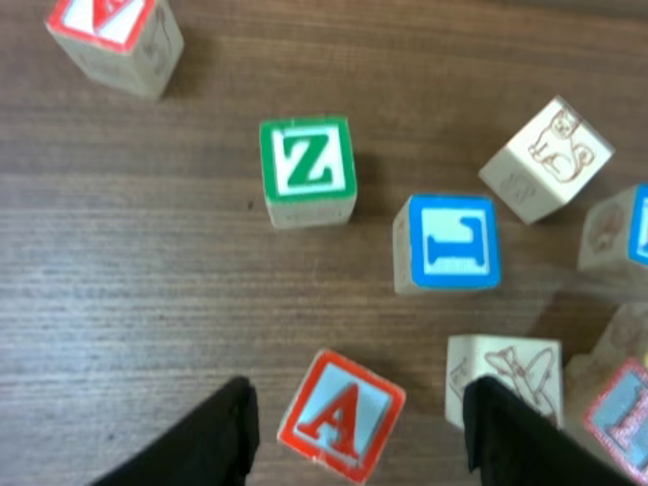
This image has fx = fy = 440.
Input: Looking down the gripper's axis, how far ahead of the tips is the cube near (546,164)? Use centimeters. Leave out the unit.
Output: 8.3
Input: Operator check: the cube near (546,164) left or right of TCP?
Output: right
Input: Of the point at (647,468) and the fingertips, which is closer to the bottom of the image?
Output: the point at (647,468)
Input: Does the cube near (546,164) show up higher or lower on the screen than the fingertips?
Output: higher
